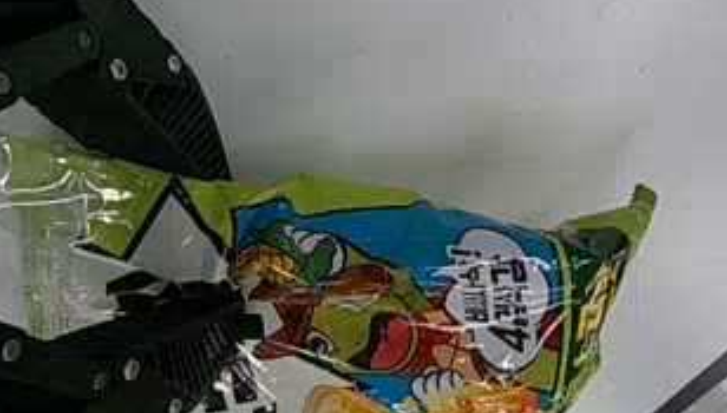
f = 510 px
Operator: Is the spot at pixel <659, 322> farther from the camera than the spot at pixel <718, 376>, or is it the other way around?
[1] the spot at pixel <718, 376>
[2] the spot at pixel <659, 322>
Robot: 1
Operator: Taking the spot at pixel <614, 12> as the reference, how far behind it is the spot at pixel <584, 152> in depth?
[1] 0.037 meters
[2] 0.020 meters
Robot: 1
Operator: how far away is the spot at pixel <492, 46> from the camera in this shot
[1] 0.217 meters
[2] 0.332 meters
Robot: 1
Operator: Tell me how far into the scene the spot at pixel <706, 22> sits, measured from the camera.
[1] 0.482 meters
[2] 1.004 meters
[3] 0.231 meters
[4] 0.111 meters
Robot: 3
